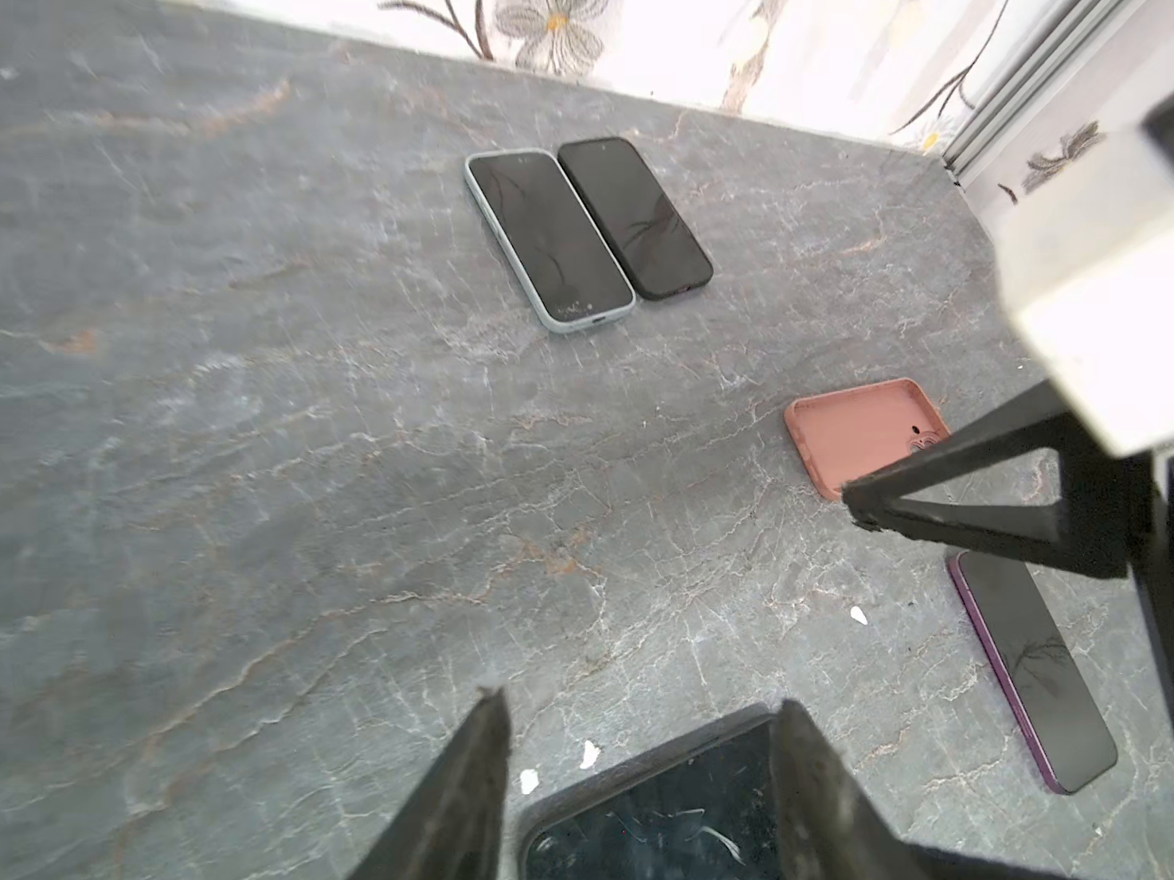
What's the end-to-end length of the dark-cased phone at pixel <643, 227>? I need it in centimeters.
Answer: 15 centimeters.
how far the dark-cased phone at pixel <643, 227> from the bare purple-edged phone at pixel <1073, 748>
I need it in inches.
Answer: 18 inches.
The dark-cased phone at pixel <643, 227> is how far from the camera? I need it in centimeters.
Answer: 43 centimeters.
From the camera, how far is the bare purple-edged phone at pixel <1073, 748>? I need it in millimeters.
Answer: 351 millimeters.
